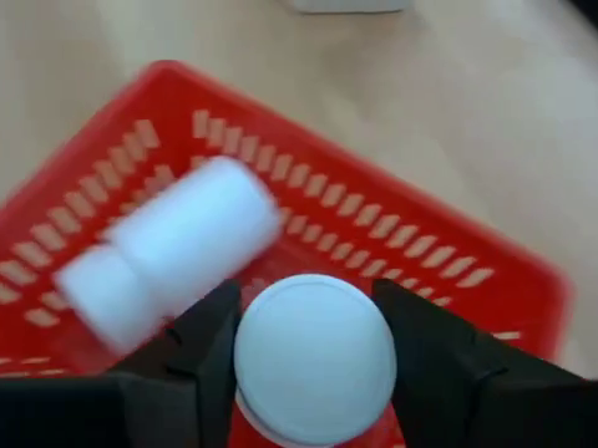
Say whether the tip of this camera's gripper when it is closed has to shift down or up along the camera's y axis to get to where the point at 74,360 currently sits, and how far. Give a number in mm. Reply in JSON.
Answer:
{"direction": "down", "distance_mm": 31}

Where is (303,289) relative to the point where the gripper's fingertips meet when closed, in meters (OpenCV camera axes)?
(-0.001, -0.005, -0.023)

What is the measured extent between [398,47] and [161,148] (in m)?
0.168

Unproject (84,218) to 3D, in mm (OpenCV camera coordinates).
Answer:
(-70, -2, 126)

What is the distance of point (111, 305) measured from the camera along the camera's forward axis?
0.380 ft

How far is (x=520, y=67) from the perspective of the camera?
0.840ft

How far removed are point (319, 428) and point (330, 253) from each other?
0.089 m

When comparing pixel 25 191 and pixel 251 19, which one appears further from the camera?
pixel 251 19

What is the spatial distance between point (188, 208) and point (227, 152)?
1.11 inches

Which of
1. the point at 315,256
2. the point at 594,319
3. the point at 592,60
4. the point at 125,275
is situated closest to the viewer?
the point at 125,275

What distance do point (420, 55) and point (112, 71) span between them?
0.176 m

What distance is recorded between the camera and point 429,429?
0.248 feet

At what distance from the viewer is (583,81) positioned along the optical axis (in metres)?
0.260

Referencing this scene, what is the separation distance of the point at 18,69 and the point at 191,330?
0.649ft

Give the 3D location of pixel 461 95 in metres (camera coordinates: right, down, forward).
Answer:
(0.092, -0.074, 0.237)

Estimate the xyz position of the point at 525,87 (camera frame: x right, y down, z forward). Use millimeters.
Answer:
(133, -81, 249)

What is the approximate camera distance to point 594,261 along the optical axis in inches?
8.01

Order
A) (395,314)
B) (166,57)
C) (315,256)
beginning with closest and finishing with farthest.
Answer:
(395,314) → (315,256) → (166,57)

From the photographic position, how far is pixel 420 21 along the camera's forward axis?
0.259 m

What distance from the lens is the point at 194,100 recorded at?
5.41 inches

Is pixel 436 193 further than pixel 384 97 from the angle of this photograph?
No

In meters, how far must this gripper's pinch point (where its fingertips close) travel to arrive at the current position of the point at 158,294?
0.048

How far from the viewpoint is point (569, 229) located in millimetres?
209

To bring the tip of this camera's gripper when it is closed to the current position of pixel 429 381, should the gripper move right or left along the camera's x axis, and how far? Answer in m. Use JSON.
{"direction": "right", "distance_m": 0.022}

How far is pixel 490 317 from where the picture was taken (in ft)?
0.457

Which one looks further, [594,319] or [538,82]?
[538,82]

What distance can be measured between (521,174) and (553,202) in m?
0.020
